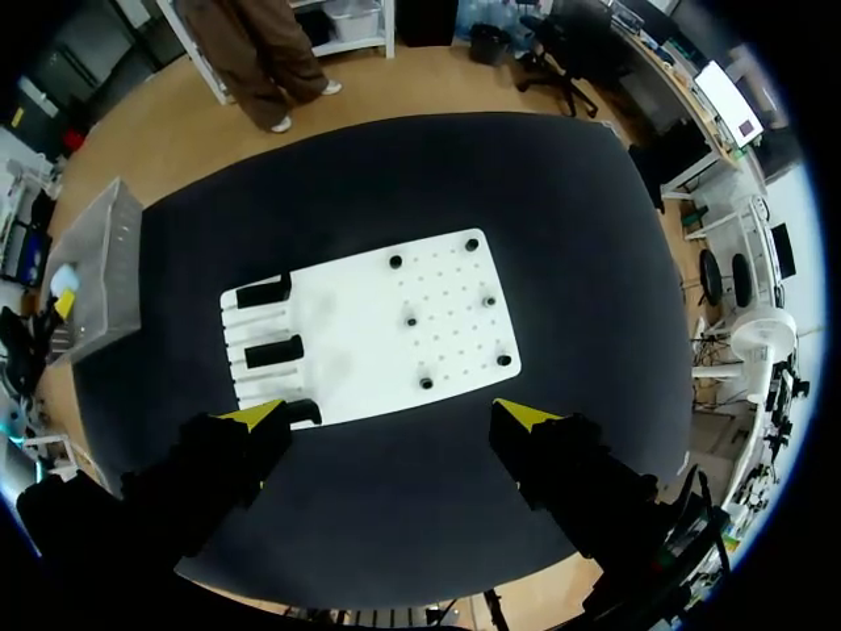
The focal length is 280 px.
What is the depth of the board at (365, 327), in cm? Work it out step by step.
Physical span: about 16.0 cm
Edges: (348, 256), (387, 413)
Apparent span = sqrt((387 - 348)^2 + (413 - 256)^2) = 162 px
Distance from the camera = focal length * physical span / apparent span = 280 * 16.0 / 162 = 27.7 cm
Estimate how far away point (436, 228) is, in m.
0.29
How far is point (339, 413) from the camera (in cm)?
25.3
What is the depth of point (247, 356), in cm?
23.3
